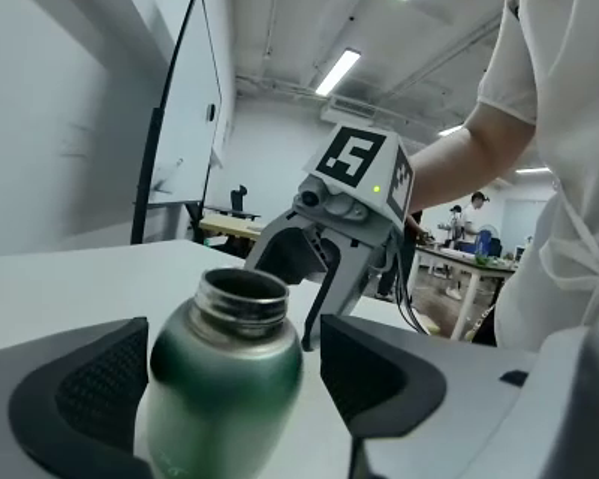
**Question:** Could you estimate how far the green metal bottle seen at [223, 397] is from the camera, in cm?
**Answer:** approx. 7.1 cm

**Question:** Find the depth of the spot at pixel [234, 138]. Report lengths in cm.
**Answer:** approx. 432.9 cm

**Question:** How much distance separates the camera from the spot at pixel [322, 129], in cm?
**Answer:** approx. 485.2 cm

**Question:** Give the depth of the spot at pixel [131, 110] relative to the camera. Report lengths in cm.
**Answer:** approx. 74.4 cm

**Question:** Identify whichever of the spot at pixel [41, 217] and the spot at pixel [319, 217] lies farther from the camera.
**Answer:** the spot at pixel [41, 217]

